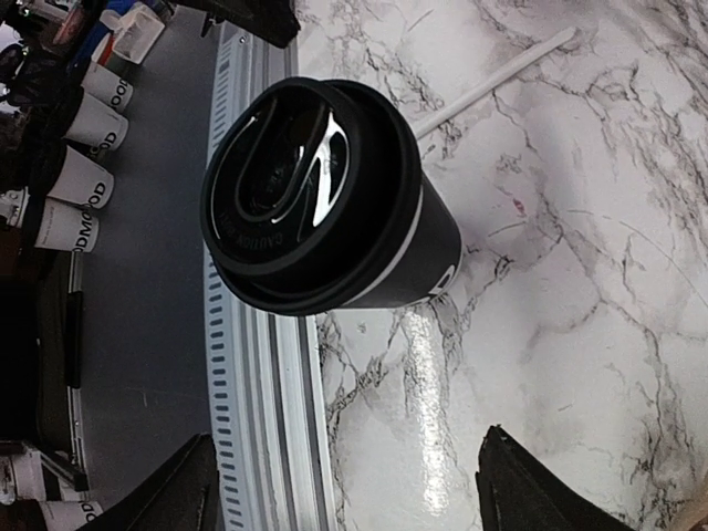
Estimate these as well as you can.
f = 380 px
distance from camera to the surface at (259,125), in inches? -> 5.1 in
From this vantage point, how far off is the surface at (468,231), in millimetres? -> 213 mm
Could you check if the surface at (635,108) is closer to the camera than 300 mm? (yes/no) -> Yes
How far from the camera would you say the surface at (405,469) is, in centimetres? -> 20.4 cm
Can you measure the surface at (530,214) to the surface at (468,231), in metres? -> 0.038 m
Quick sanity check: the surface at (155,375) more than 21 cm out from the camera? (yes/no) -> Yes
